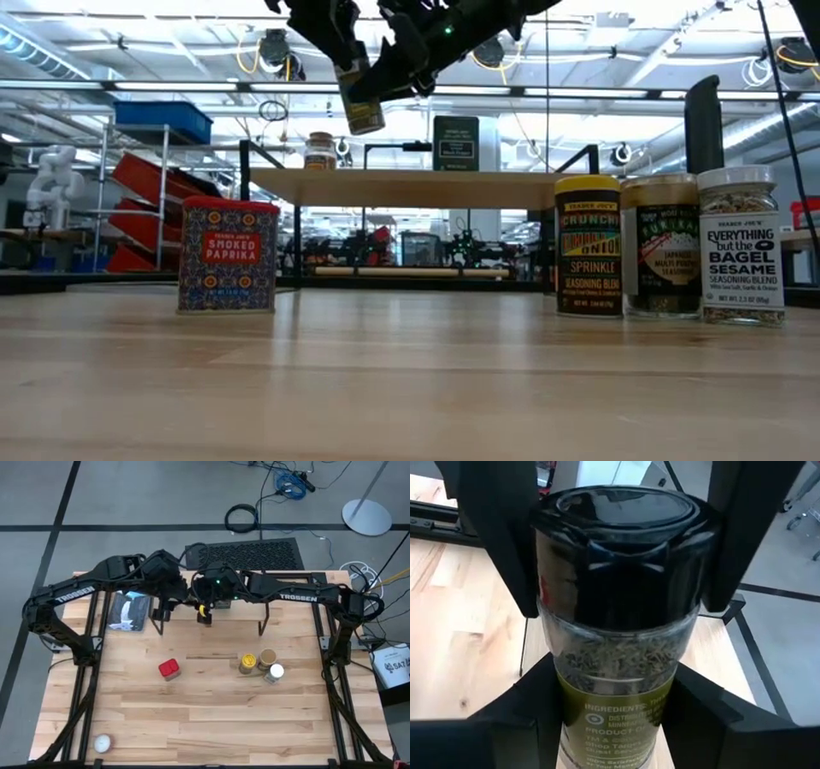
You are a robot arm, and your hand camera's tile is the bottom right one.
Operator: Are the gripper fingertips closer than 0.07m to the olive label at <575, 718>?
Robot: yes
